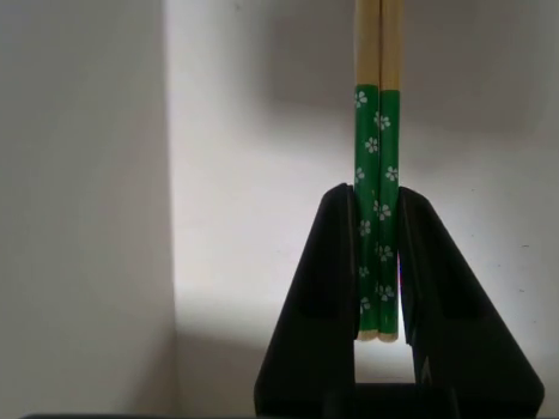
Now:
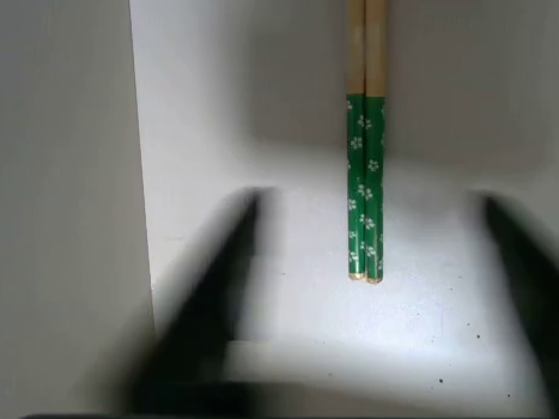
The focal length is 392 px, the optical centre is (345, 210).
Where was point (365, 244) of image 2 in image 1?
moved
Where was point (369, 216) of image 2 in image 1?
moved
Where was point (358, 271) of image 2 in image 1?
moved
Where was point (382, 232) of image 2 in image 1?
moved
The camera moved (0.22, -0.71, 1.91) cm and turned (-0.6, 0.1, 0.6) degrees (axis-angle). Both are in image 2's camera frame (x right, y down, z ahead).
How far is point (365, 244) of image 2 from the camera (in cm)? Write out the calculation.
Same point in image 1: it moved, so can't triangulate
Depth by eye ≈ 15.3 cm
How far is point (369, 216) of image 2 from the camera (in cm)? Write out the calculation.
Same point in image 1: it moved, so can't triangulate
Depth by eye ≈ 14.9 cm
